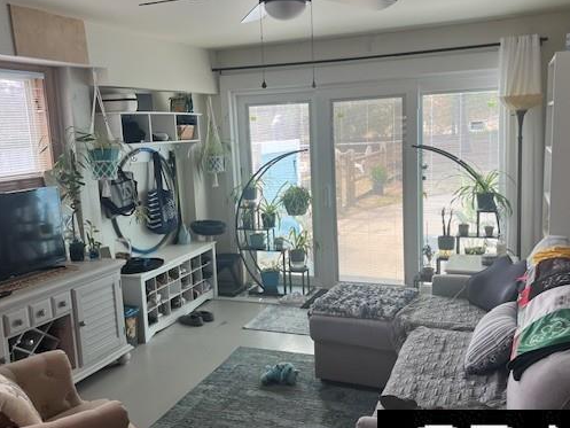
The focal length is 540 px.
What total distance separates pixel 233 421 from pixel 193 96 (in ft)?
11.0

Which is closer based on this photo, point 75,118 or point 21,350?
point 21,350

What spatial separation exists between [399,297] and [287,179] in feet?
7.30

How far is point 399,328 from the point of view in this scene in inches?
127

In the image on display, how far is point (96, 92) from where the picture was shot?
402cm

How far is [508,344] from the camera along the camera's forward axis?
2390 mm

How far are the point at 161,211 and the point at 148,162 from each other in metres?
0.46

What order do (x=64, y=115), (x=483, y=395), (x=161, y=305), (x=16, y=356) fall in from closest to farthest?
(x=483, y=395) < (x=16, y=356) < (x=64, y=115) < (x=161, y=305)

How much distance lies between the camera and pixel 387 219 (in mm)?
5143

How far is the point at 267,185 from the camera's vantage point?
5537 mm

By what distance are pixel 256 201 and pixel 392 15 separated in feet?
7.49

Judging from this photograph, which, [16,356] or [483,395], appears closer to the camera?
[483,395]

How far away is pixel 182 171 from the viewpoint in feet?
18.0

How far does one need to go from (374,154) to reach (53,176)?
2781 millimetres

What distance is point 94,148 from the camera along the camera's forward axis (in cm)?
386

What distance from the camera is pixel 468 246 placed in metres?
4.86

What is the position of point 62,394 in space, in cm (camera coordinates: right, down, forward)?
(-102, 82, 248)

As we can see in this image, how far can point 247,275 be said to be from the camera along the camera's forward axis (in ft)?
19.0

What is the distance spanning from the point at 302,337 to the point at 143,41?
2.70 meters

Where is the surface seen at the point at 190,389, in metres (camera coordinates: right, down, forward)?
(-0.60, 1.11, 3.45)

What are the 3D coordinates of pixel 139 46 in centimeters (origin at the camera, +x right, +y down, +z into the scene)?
(-117, -134, 437)

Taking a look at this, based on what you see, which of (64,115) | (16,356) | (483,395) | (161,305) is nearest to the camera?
(483,395)

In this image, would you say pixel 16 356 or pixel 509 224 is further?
pixel 509 224
